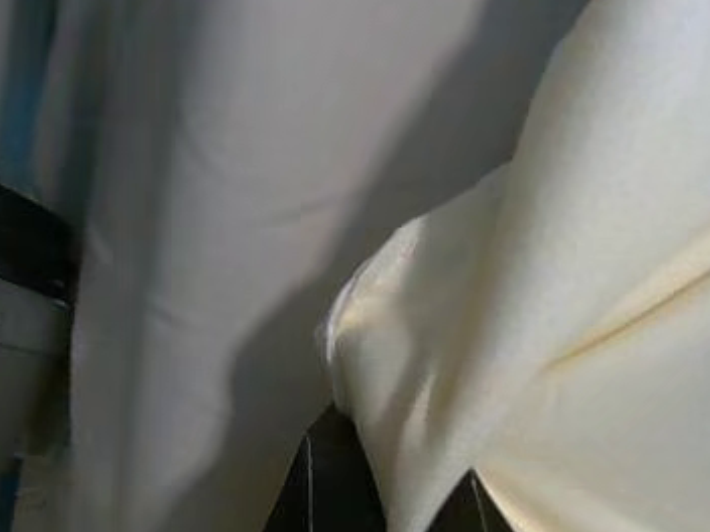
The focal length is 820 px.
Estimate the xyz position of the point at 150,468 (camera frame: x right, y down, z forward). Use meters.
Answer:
(-0.031, 0.030, 0.120)

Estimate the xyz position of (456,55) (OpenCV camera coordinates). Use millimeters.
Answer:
(13, -28, 114)

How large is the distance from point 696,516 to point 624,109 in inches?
2.11

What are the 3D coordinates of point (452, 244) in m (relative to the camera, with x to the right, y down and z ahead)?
(0.010, -0.002, 0.090)

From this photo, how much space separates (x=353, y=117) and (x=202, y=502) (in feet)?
0.190

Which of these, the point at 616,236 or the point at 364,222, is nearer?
the point at 616,236

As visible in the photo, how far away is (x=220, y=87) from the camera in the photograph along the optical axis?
0.115m

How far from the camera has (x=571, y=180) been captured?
0.084 metres

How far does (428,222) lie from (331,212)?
24 millimetres

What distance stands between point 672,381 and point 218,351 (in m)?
0.060

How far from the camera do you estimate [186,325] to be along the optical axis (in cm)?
12.0

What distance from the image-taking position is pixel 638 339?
0.105m

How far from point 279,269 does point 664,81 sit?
0.177ft

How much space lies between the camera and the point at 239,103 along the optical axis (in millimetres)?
114

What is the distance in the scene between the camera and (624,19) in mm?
85

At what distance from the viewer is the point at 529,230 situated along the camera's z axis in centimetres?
8.4

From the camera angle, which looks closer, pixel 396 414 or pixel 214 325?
pixel 396 414

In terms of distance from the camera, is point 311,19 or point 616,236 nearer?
point 616,236

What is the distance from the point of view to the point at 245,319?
4.58 inches

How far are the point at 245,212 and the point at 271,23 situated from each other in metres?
0.026

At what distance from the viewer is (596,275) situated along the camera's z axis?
8.7cm
